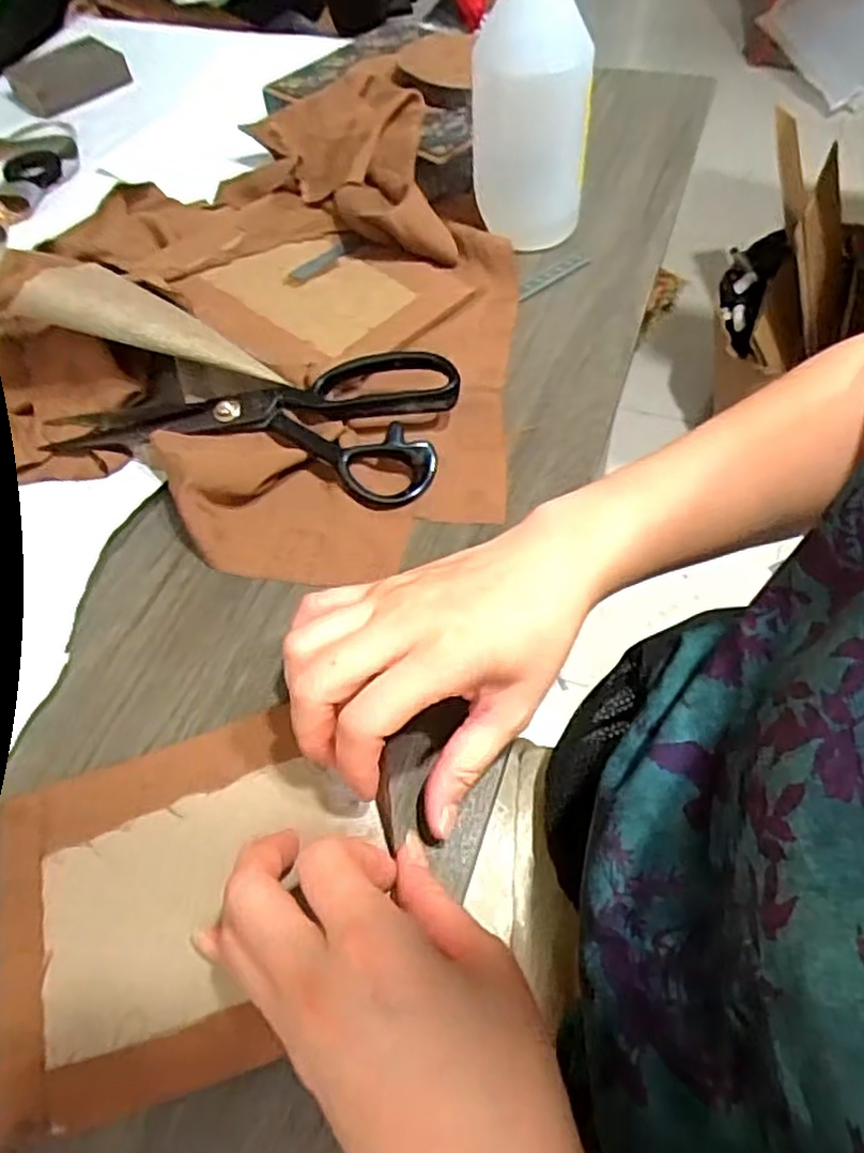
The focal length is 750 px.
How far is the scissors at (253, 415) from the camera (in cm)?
43.7
